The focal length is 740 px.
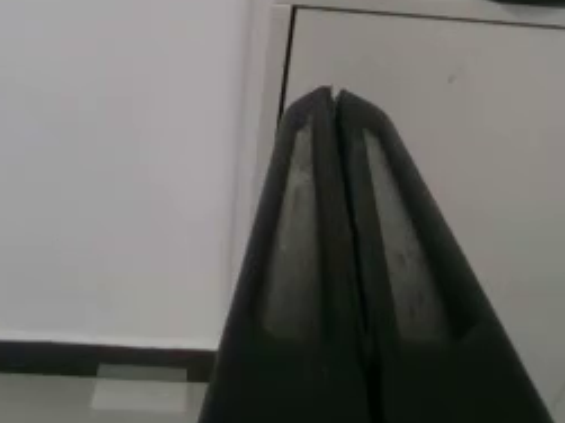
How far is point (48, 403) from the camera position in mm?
851

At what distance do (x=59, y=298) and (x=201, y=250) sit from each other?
17.1 centimetres

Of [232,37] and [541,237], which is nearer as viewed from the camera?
[541,237]

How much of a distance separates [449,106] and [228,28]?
0.948ft

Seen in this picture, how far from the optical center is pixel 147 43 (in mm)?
578

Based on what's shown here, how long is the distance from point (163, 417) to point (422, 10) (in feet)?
2.223

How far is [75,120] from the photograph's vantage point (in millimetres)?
628

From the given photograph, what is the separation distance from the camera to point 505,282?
420mm

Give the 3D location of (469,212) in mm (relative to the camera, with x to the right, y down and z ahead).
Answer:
(95, 0, 376)

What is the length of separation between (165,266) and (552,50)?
52.6cm

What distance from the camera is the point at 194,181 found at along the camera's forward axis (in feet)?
2.232

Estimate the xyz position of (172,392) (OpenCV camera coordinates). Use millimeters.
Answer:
(-129, 209, 875)

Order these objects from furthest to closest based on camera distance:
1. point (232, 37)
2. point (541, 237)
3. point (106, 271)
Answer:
point (106, 271) → point (232, 37) → point (541, 237)

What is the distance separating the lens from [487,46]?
1.001 feet

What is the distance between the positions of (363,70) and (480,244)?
5.35 inches

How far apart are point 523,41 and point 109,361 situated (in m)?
0.680

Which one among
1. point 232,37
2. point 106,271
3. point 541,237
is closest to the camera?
point 541,237

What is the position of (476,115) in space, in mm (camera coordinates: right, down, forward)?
(88, -44, 331)

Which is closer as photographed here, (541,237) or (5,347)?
(541,237)

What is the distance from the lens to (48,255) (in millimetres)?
743

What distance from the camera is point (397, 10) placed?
289 mm

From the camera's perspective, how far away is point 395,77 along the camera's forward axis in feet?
1.024
